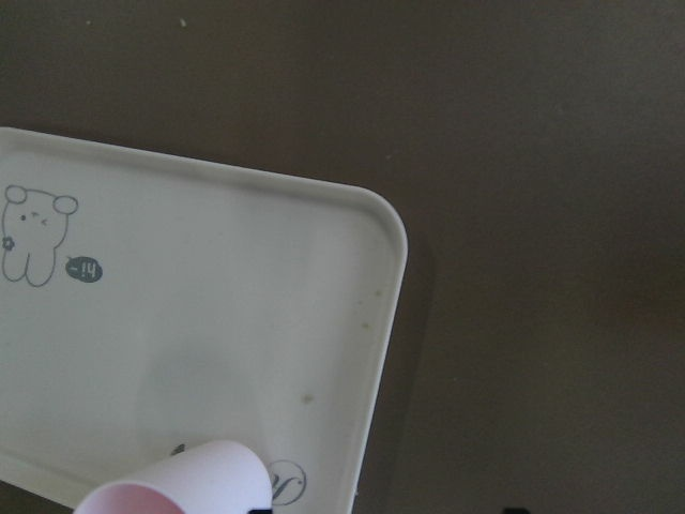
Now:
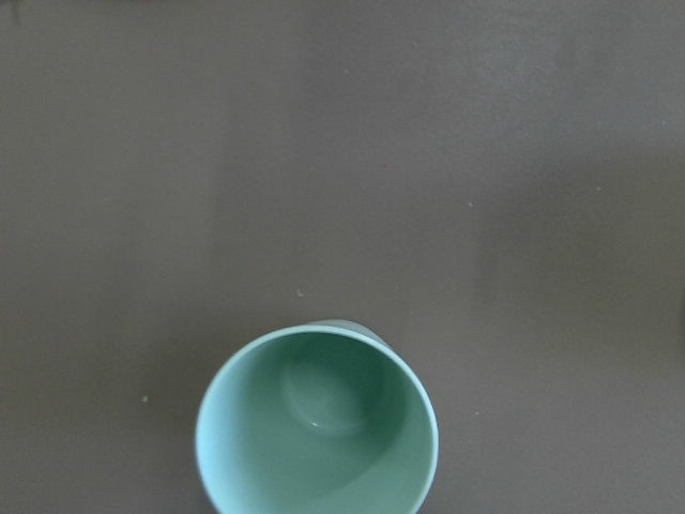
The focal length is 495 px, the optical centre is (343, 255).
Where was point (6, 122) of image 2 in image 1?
[533, 94]
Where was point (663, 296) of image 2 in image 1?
out of view
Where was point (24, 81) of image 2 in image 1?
[549, 59]
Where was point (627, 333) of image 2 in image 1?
out of view
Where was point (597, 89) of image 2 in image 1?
out of view
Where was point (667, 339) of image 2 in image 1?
out of view
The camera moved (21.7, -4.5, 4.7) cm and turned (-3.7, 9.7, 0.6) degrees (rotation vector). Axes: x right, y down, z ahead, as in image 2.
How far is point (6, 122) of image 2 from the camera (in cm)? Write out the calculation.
Same point in image 1: (533, 94)
Lens distortion: small
With the camera's turn undone = (533, 94) rotated by (3.7, -9.7, -0.6) degrees = (443, 65)
Disparity in x = 443 − 6 = 437 px
Pixels from centre = 443 − 343 = 100 px
Depth = (focal length × move right − pixels from centre × move ahead) / disparity = (495 × 21.7 − 100 × 4.7) / 437 = (10741.5 − 470) / 437 = 10271.5 / 437 = 23.5 cm
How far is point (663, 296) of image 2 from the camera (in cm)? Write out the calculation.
Same point in image 1: out of view, so can't triangulate
Depth ≈ 22.0 cm
